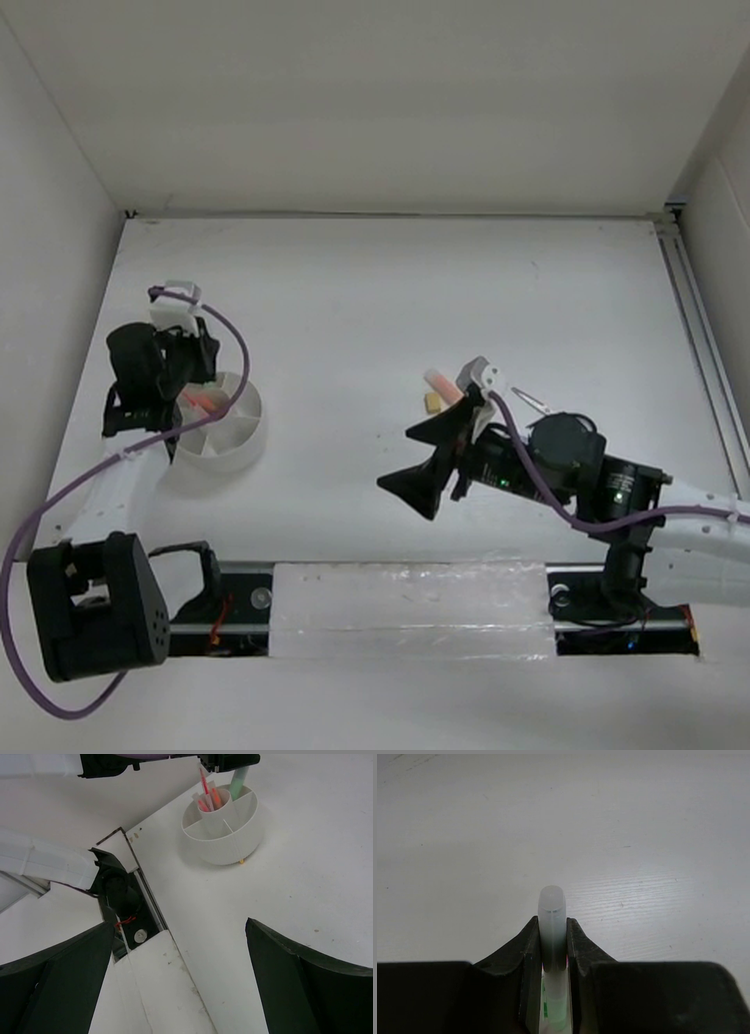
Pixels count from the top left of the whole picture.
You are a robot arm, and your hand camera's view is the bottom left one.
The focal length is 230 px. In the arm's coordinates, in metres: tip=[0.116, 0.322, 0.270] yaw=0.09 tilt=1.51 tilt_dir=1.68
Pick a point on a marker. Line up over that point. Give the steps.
Marker: at (238, 782)
Going straight down, the gripper lands at: (248, 1001)
Offset right in the picture ≈ 0.063 m, ignoring height (the point only appears left of the landing spot because of the viewpoint)
Offset up in the picture ≈ 0.327 m
Picture right, in the arm's axes = (cos(yaw), sin(yaw)) = (cos(0.09), sin(0.09)) = (0.996, 0.090)
Picture up, in the arm's axes = (-sin(yaw), cos(yaw)) = (-0.090, 0.996)
Move = offset right · picture right + offset up · picture up = 0.063 · (0.996, 0.090) + 0.327 · (-0.090, 0.996) = (0.033, 0.331) m
New position = tip + move = (0.116, 0.322) + (0.033, 0.331) = (0.149, 0.653) m
Length of the move = √(0.033² + 0.331²) = 0.333 m
Lined up before the move (within 0.02 m)? 0.333 ≥ 0.02, so no
